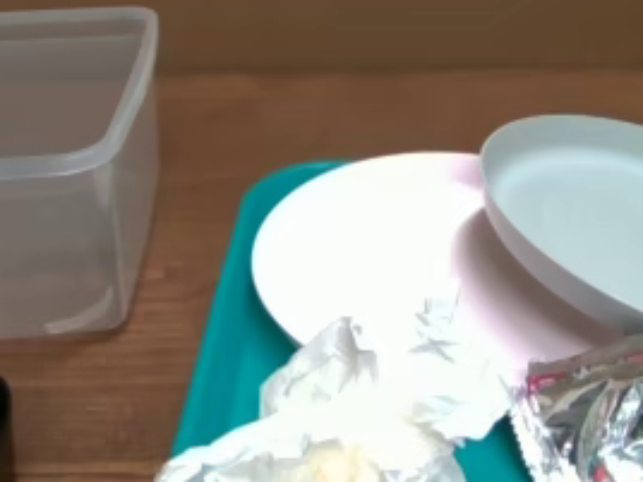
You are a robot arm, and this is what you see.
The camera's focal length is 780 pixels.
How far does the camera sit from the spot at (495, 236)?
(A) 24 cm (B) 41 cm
B
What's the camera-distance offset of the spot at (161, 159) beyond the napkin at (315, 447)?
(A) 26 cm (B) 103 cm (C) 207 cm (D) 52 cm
A
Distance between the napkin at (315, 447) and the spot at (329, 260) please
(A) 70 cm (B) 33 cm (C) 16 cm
C
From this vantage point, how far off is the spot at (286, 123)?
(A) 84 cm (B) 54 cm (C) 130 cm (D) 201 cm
B
